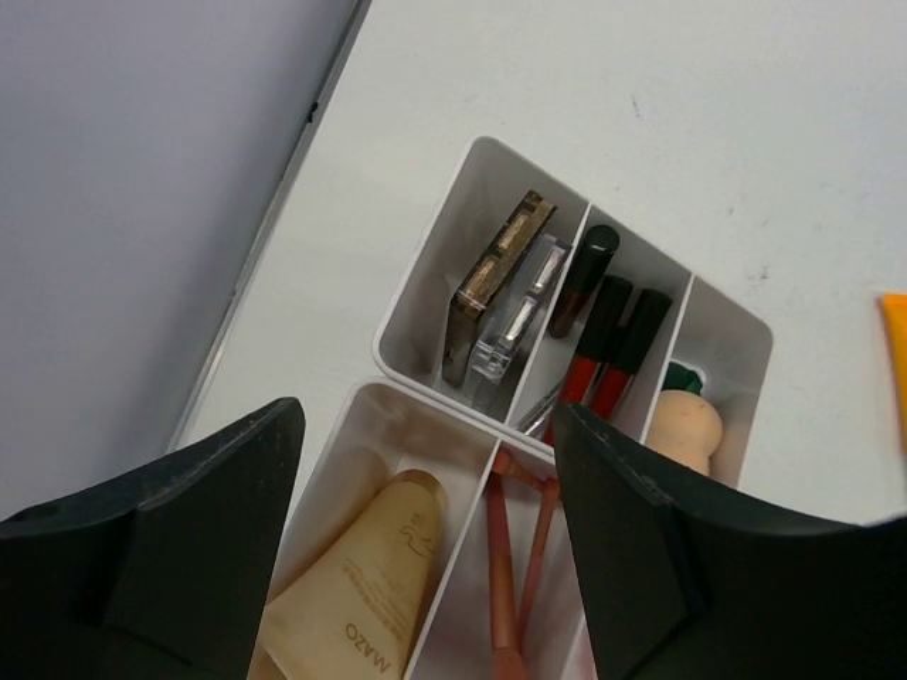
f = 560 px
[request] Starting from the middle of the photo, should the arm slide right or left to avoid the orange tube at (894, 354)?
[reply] left
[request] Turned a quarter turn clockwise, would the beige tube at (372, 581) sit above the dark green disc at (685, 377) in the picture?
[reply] yes
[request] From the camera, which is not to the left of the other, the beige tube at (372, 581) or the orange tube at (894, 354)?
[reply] the orange tube
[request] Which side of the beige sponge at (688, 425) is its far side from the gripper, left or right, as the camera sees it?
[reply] right
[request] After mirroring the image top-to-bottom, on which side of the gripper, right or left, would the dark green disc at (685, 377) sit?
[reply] right
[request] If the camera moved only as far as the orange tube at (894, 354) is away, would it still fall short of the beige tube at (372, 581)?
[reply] no
